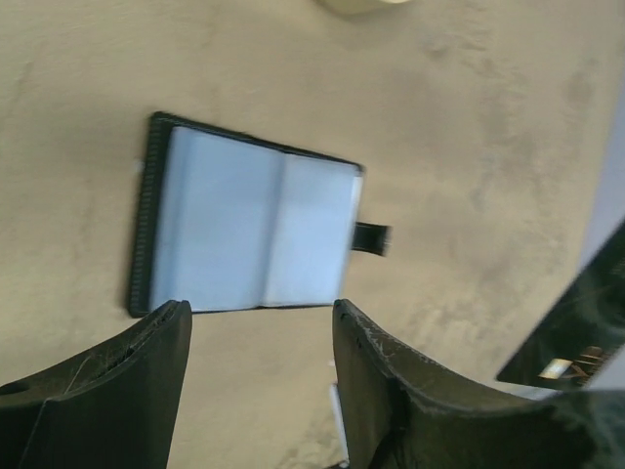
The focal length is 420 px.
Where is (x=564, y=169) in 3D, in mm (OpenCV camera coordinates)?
(330, -85, 573)

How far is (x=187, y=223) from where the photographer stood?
0.711 ft

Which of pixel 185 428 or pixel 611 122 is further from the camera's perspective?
pixel 611 122

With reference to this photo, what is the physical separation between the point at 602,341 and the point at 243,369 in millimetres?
193

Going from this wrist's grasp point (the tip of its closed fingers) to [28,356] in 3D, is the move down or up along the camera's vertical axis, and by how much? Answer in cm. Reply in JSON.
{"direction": "down", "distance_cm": 3.0}

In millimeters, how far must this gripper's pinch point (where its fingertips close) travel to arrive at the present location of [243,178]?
107

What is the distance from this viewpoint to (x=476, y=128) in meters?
0.405

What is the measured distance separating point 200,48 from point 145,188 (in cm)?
7.7

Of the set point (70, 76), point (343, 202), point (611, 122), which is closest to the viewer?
point (70, 76)

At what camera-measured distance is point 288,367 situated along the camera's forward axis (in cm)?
29.8

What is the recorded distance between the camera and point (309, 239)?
275 mm

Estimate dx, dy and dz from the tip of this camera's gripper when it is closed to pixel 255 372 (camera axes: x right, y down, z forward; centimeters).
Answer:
(-2.0, 6.6, 13.1)

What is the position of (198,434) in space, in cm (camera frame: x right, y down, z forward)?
(-7.2, 12.6, 25.7)

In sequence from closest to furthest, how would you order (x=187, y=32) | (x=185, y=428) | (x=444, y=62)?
(x=187, y=32) < (x=185, y=428) < (x=444, y=62)

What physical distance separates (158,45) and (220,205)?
0.084 metres

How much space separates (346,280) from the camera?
0.321 meters

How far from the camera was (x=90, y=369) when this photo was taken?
7.9 cm

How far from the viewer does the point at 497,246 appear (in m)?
0.483

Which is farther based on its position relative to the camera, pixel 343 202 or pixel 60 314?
pixel 343 202

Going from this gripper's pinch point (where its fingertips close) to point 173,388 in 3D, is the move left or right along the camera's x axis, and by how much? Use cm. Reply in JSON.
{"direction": "left", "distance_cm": 2.1}

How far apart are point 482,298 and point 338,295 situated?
0.248 meters

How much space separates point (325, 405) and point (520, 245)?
328mm

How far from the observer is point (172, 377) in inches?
4.49

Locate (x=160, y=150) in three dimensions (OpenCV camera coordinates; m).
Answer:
(-0.076, -0.041, 0.203)

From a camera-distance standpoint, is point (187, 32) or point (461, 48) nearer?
point (187, 32)

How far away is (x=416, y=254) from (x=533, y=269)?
0.903ft

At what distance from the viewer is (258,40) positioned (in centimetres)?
23.4
